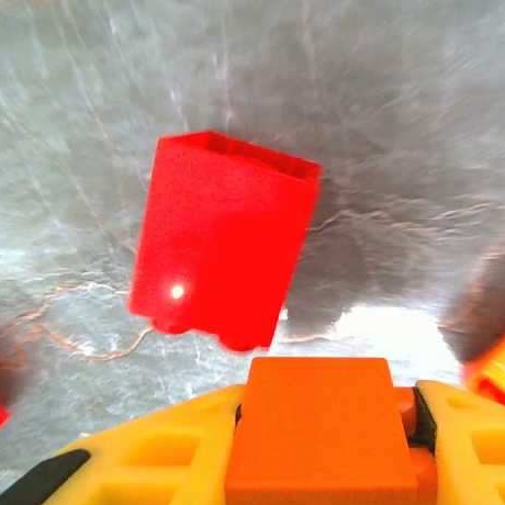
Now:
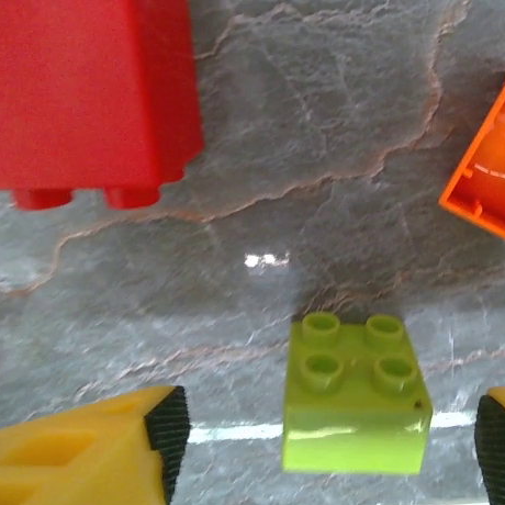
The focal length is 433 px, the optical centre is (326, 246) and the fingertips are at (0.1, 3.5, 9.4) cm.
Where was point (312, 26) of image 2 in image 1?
[397, 231]
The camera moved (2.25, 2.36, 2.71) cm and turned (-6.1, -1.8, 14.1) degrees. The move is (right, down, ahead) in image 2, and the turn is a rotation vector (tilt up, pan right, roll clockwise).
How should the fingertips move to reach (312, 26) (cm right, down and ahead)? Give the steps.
Same point in image 1: (397, 231)
Lens distortion: small
With the camera's turn undone = (397, 231) rotated by (6.1, 1.8, -14.1) degrees = (400, 166)
Parallax in y = 166 - 26 = 140 px
Pixels from centre = 166 - 246 = -80 px
Depth = (focal length · move down - pixels from centre · move ahead) / parallax = (433 · 2.36 - (-80) · 2.71) / 140 = (1021.88 - (-216.8)) / 140 = 1238.68 / 140 = 8.8 cm
Right of the camera = (x - centre x) · depth / focal length = (312 - 326) · 8.8 / 433 = -0.3 cm
Down from the camera = (y - centre y) · depth / focal length = (26 - 246) · 8.8 / 433 = -4.5 cm
Offset = (right, down, depth) - fingertips = (-0.3, -4.5, 8.8) - (0.1, 3.5, 9.4) = (-0.4, -8.0, -0.6) cm
Between the fingers? no
